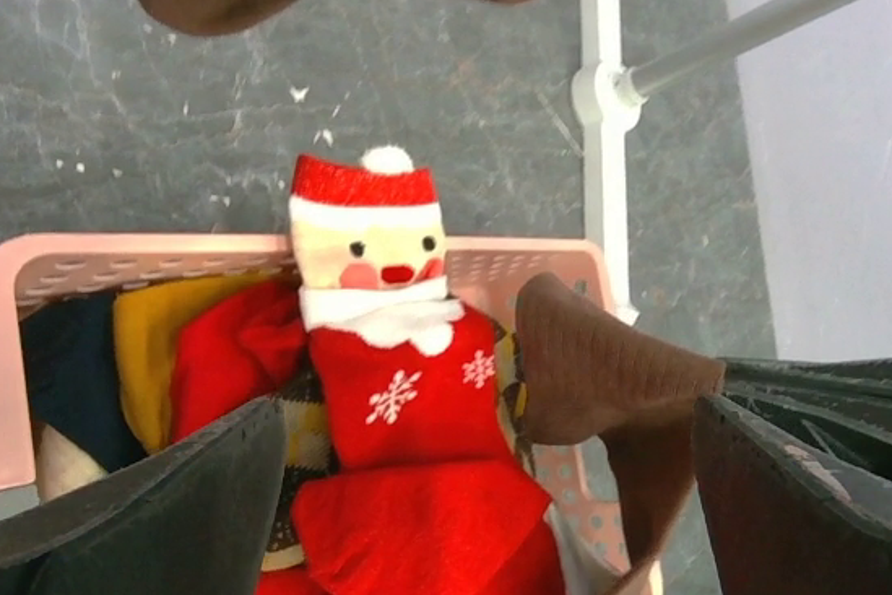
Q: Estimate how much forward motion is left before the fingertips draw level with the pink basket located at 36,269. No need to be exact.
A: 6 centimetres
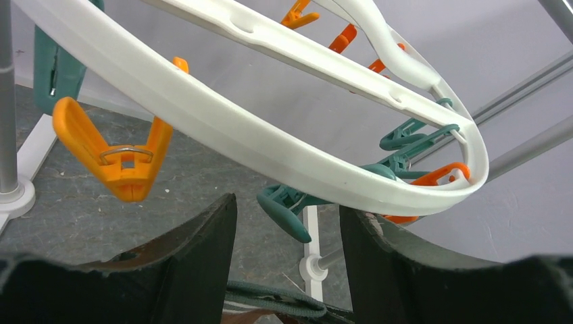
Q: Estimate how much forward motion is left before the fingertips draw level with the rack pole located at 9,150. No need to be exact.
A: 13 centimetres
